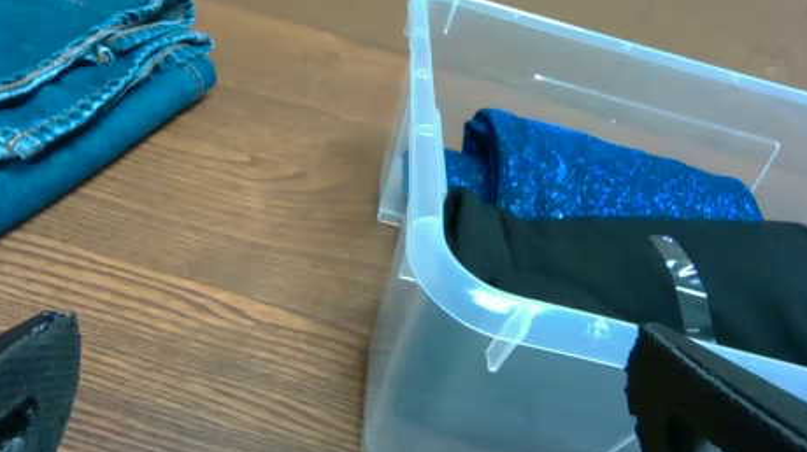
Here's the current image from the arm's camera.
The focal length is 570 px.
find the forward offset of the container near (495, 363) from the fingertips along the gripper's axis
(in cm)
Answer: 5 cm
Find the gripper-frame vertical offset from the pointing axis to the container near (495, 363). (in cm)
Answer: down: 6 cm
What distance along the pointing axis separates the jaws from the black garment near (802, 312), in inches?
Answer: 5 in
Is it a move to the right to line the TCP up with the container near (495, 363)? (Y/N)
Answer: Y
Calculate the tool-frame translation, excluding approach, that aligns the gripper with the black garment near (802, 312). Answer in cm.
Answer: right: 21 cm, down: 11 cm
